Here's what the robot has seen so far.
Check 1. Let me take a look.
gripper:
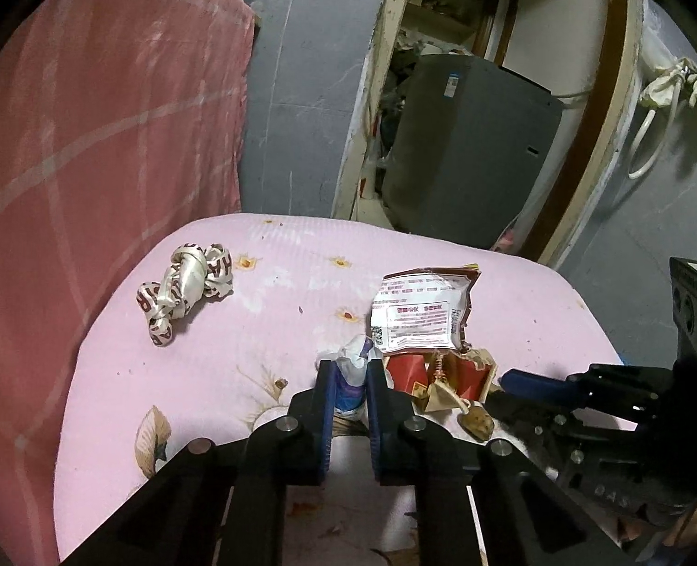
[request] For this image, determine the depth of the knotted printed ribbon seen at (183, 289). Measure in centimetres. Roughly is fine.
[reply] 13 centimeters, roughly.
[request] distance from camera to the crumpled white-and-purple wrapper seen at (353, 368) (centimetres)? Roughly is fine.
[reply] It's roughly 12 centimeters from the lens.
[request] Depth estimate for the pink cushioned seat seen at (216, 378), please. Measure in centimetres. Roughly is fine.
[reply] The depth is 12 centimeters.
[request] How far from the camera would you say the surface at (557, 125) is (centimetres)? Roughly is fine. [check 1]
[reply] Roughly 81 centimeters.
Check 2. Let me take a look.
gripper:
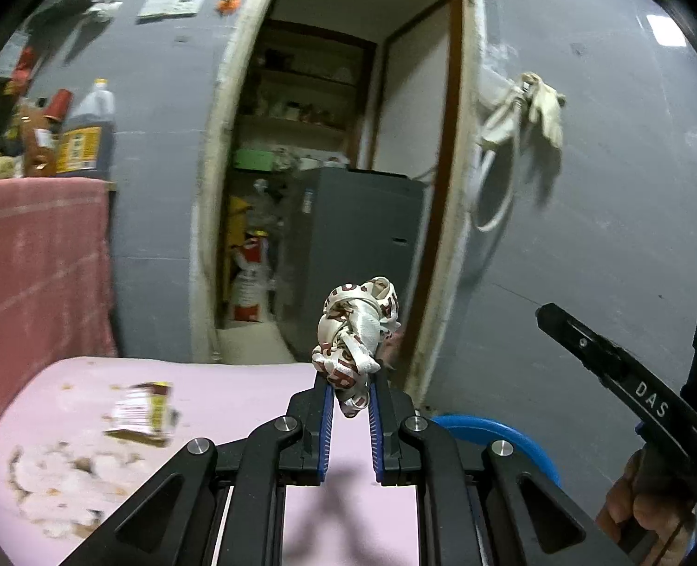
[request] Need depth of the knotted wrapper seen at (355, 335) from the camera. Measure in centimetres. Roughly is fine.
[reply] Maybe 11 centimeters.
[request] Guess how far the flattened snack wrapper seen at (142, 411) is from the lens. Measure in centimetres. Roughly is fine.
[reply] 19 centimeters, roughly.
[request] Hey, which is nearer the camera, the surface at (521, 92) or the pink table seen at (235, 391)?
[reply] The nearer one is the pink table seen at (235, 391).
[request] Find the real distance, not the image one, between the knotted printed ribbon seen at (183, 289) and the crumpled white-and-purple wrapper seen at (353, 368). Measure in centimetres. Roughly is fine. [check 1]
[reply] Roughly 9 centimeters in a straight line.
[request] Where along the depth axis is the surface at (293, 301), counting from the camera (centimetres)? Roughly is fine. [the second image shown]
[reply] 125 centimeters.
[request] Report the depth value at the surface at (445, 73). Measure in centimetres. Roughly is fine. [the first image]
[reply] It's 82 centimeters away.
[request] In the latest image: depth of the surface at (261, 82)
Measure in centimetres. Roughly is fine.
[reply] Somewhere near 153 centimeters.
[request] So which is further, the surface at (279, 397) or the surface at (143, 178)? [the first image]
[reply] Farther: the surface at (143, 178)
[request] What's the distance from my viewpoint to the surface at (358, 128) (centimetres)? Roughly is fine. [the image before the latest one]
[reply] Roughly 51 centimeters from the viewpoint.
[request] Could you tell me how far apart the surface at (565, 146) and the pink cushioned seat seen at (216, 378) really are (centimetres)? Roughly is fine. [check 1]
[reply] Just about 132 centimeters.
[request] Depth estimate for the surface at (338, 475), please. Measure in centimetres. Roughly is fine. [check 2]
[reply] Approximately 20 centimeters.
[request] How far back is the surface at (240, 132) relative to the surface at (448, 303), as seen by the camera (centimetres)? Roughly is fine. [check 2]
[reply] I'd say 68 centimeters.
